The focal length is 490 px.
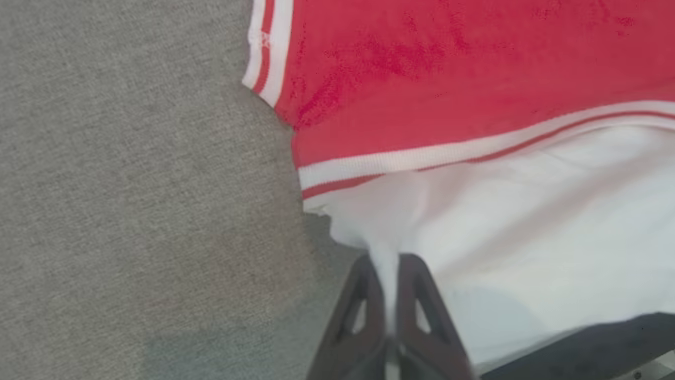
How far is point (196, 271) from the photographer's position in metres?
0.216

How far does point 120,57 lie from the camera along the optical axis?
206 mm

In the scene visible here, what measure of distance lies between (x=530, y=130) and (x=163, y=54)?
0.487 feet

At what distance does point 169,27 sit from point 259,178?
6.9 centimetres

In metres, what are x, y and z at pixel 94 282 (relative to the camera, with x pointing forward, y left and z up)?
(0.215, 0.099, -0.038)

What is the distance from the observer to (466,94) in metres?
0.196

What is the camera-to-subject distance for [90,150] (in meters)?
0.208

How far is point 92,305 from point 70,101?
0.083m

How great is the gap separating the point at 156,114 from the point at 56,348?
0.108 metres

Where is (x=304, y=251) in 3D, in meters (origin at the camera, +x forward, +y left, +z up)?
(0.218, 0.014, -0.027)

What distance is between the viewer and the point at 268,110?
0.210m

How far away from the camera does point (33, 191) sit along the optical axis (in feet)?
0.688

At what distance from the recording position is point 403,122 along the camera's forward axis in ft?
0.630

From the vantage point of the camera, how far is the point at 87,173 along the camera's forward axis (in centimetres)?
20.9

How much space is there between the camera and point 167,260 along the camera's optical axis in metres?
0.215

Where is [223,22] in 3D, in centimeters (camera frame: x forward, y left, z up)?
(20.6, 4.5, 6.7)

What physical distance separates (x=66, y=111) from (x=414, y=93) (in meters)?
0.137

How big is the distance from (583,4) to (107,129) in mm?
201
